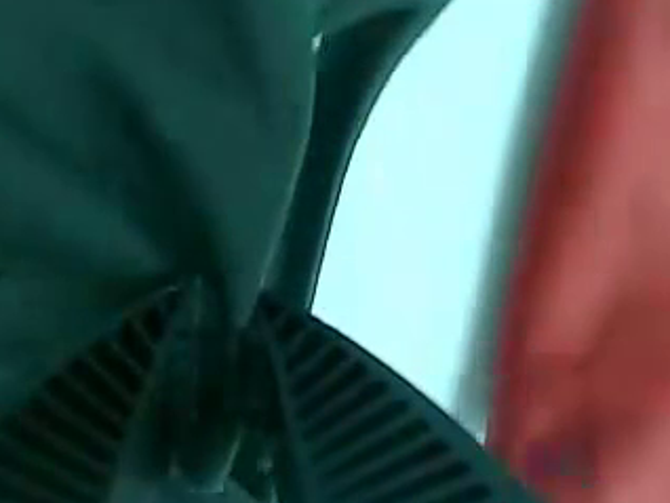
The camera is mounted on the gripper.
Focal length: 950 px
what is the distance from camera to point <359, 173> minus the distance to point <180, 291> approx. 7.3 cm
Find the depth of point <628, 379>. approx. 20.0 cm
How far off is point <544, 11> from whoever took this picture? approx. 20.3 cm
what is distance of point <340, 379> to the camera approx. 11.1 cm
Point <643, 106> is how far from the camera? approx. 19.2 cm
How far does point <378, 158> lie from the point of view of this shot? approx. 20.8 cm
